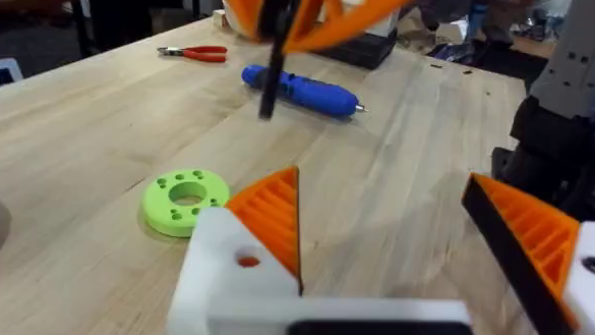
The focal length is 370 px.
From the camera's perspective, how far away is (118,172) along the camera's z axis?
1.405 ft

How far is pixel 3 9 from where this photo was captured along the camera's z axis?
1.232 m

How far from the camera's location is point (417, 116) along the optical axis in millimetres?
639

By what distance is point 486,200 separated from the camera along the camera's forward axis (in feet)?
0.626

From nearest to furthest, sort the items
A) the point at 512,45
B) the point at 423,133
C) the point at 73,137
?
the point at 73,137 → the point at 423,133 → the point at 512,45

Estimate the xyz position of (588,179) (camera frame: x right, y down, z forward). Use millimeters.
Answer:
(307, 13, 393)

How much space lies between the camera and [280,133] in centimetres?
54.0

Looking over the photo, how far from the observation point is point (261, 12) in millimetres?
97

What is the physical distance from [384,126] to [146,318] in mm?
441

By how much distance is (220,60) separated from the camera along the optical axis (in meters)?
0.726

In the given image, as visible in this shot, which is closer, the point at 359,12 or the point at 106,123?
the point at 359,12

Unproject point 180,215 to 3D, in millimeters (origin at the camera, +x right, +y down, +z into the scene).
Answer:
(-114, 47, 360)

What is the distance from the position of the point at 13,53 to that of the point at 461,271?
3.373m

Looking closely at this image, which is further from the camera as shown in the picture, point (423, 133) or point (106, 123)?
point (423, 133)

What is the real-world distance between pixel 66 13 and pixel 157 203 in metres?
3.931

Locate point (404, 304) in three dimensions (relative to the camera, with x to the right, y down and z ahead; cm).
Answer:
(3.1, 3.9, 10.6)

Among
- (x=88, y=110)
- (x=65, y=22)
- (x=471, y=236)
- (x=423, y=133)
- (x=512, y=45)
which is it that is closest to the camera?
(x=471, y=236)

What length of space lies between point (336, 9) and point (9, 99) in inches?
23.91

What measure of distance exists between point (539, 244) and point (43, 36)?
379.3 centimetres

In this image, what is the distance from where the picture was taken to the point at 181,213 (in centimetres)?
36.0

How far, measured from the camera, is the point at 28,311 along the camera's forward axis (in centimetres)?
28.5

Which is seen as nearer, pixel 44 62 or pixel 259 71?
pixel 259 71

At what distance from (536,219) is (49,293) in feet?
1.135
